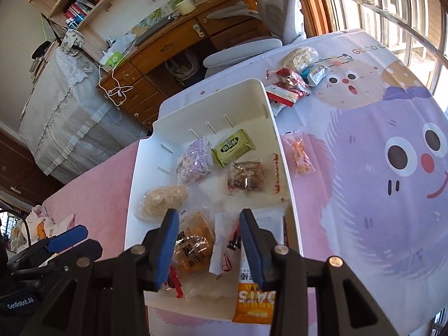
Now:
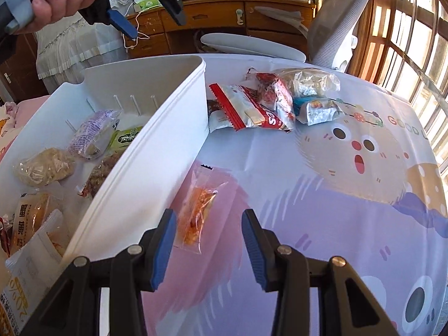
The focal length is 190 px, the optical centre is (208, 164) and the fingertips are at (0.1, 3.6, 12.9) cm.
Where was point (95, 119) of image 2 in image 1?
[196, 147]
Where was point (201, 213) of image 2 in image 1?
[304, 152]
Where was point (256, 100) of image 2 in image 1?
[286, 87]
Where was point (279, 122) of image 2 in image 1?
[303, 92]
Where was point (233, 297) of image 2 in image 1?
[342, 180]
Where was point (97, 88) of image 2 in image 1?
[168, 133]
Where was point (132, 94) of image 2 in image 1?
[206, 121]
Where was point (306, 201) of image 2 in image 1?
[341, 122]
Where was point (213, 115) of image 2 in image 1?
[272, 107]
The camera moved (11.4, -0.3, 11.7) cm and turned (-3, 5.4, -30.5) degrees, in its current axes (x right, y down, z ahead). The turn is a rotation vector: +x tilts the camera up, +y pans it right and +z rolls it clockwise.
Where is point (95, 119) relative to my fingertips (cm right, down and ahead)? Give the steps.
In image 1: (196, 147)
Lens distortion: too large to triangulate
Depth by eye ≈ 20.4 cm
Right of the camera ≈ -14.4 cm
Down from the camera ≈ -5.8 cm
Offset = (right, down, depth) - fingertips = (-14.4, -5.8, 20.4) - (0.1, 3.6, 12.9) = (-14.5, -9.4, 7.5) cm
Between the fingers? no
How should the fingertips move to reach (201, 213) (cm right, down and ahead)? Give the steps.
In image 1: (304, 152)
Lens distortion: too large to triangulate
Depth by eye ≈ 14.6 cm
Right of the camera = (x - centre x) * depth / focal length = (201 - 208) * 14.6 / 190 = -0.5 cm
Down from the camera = (y - centre y) * depth / focal length = (213 - 164) * 14.6 / 190 = 3.8 cm
Offset = (right, down, depth) - fingertips = (-0.5, 3.8, 14.6) - (0.1, 3.6, 12.9) = (-0.6, 0.2, 1.7) cm
Between the fingers? no
